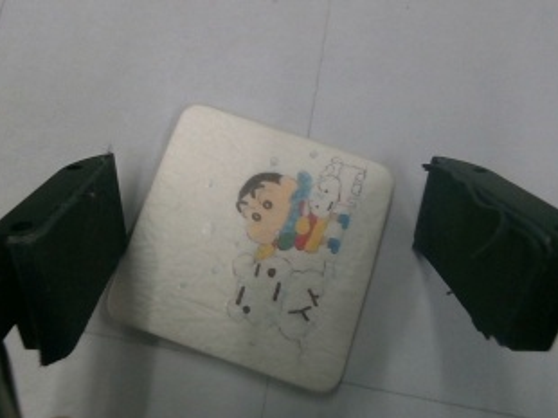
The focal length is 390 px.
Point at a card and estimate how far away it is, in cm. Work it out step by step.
Location: (243, 274)
Opposite edges: (144, 206), (367, 284)
Apparent span = √((367 - 144)² + (284 - 206)²) = 236 px
Physical span ≈ 6.1 cm
Depth = focal length × physical span / apparent span = 390 × 6.1 / 236 = 10.1 cm
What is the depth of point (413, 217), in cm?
10.3
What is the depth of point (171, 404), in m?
0.095
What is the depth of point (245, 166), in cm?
10.4
